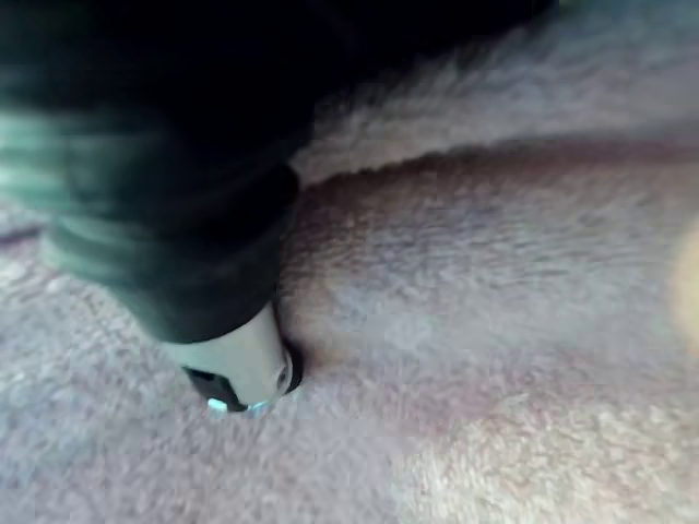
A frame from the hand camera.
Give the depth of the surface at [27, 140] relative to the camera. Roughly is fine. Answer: The range from the camera to the surface at [27, 140] is 2 inches.
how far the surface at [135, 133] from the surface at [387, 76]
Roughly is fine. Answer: Measured in 3D, the distance from the surface at [135, 133] to the surface at [387, 76] is 2 inches.
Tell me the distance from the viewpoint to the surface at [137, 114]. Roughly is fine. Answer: Seen from the camera, the surface at [137, 114] lies at a depth of 2 inches.
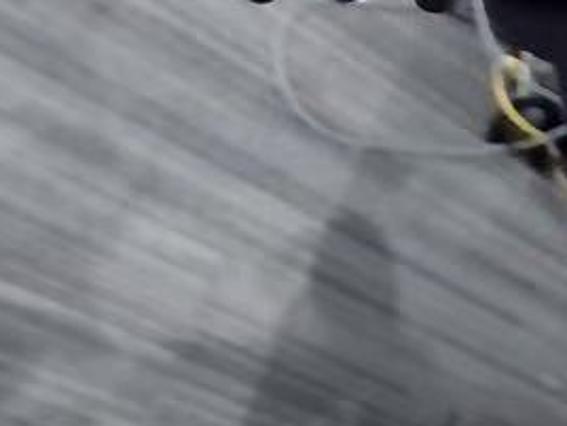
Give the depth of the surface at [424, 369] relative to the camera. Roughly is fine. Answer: The range from the camera to the surface at [424, 369] is 30 inches.
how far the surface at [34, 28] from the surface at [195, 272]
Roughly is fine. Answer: Measured in 3D, the distance from the surface at [34, 28] to the surface at [195, 272] is 11 inches.
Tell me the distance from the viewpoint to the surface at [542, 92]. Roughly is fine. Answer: Seen from the camera, the surface at [542, 92] lies at a depth of 29 inches.
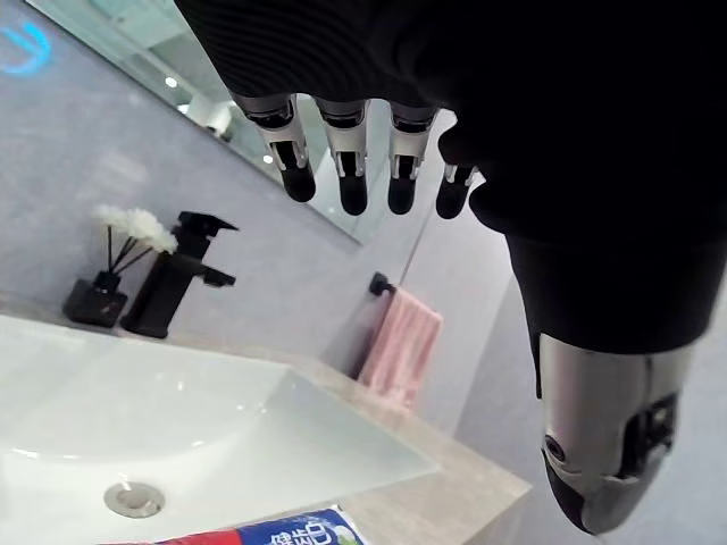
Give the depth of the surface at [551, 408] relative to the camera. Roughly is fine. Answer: The range from the camera to the surface at [551, 408] is 3 inches.
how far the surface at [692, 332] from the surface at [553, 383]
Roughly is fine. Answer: Measured in 3D, the distance from the surface at [692, 332] to the surface at [553, 383] is 1 inch.
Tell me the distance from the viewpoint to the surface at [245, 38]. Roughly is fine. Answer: Seen from the camera, the surface at [245, 38] lies at a depth of 3 inches.
